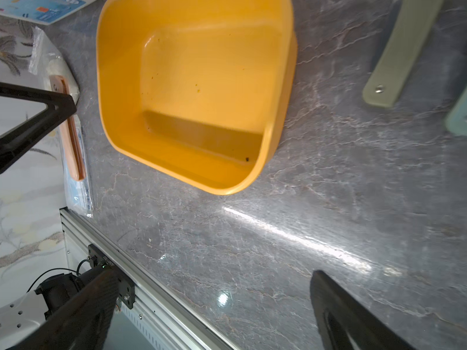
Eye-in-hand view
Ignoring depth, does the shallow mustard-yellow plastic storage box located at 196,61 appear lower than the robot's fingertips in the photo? no
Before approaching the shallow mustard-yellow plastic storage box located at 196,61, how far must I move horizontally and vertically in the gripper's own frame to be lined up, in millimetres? left: 20 and up: 91
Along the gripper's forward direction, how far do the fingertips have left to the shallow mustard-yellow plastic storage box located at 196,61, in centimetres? 20.6
